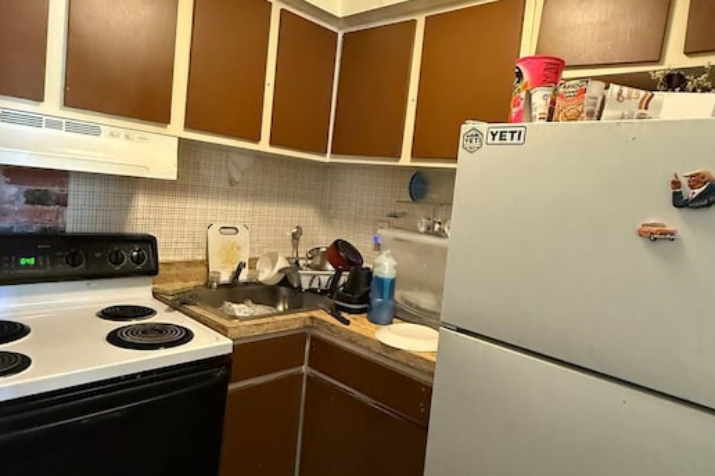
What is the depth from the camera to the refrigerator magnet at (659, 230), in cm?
81.9
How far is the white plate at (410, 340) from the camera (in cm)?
156.5
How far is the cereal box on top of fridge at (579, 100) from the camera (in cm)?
106.2
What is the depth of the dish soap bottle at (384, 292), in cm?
173.3
